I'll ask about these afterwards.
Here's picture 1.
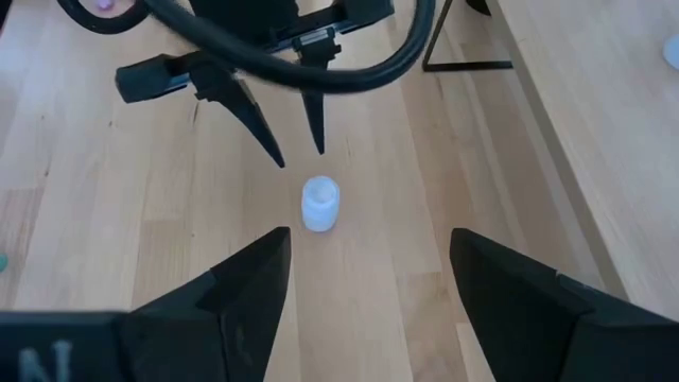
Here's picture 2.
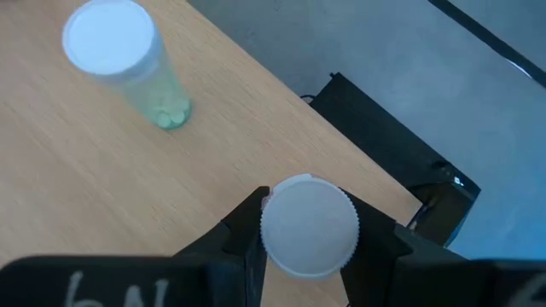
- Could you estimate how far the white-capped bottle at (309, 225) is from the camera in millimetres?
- about 74 mm
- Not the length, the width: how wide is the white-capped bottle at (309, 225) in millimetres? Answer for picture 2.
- about 28 mm
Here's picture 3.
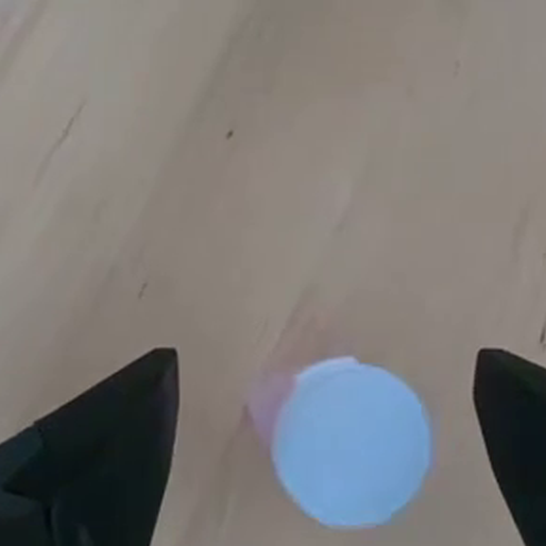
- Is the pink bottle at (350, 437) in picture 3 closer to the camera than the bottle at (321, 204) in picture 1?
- yes
